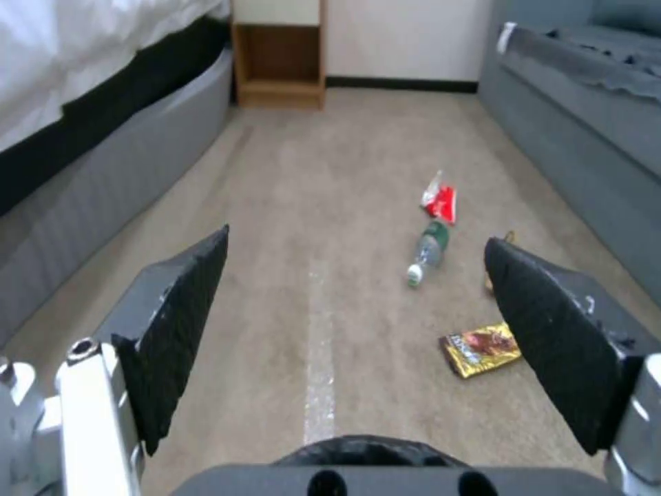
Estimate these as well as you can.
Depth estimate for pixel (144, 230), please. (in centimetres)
The depth is 86.5 centimetres.

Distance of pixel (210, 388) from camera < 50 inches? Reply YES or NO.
YES.

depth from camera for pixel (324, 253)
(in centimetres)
Somewhere near 82.0 centimetres.

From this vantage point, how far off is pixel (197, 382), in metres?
That's 0.567 metres.

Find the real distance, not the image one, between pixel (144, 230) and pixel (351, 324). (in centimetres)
roughly 58.2 centimetres

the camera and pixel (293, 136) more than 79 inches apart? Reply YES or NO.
NO.

